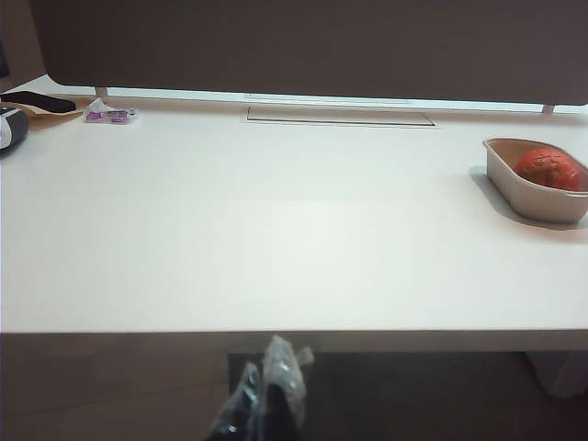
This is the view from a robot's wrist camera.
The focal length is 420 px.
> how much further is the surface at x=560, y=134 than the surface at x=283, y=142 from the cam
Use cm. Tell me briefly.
Just about 12.6cm.
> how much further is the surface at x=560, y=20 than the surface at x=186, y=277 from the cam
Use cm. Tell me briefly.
Just about 47.9cm.
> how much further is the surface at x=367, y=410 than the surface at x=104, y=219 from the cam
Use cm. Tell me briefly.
Just about 66.5cm.
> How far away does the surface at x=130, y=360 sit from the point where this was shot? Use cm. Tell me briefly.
About 31.7cm.
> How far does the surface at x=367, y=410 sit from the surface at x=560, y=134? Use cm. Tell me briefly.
Straight line: 80.6cm.
